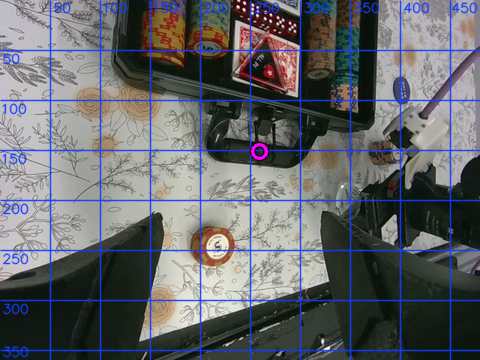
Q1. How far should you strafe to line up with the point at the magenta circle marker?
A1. right 19 mm

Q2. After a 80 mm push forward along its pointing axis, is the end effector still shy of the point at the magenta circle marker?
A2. yes

